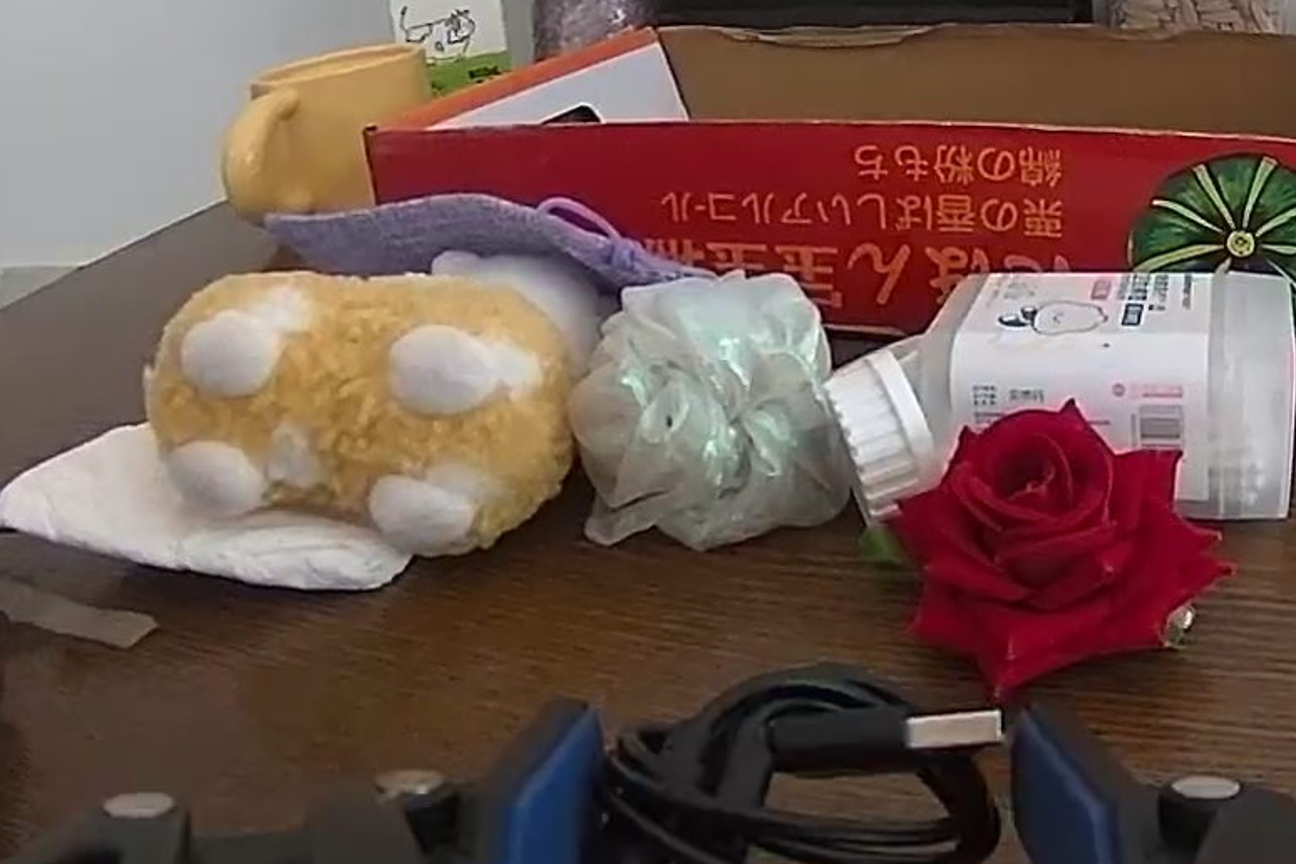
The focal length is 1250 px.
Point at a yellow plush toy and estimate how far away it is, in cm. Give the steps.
Pixel: (392, 401)
Edge pixels: (373, 278), (373, 528)
Span in the image = 528 − 278 = 250 px
Real span ≈ 5.5 cm
Depth = focal length × real span ÷ span in the image = 1250 × 5.5 ÷ 250 = 27.5 cm
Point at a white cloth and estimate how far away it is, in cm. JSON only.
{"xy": [104, 499], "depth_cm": 26.0}
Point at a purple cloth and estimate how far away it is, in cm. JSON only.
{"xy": [402, 235], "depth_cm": 33.2}
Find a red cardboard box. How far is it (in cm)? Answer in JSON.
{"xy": [876, 166], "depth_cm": 34.3}
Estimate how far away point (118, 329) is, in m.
0.468
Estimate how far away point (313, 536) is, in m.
0.265
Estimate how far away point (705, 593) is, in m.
0.261
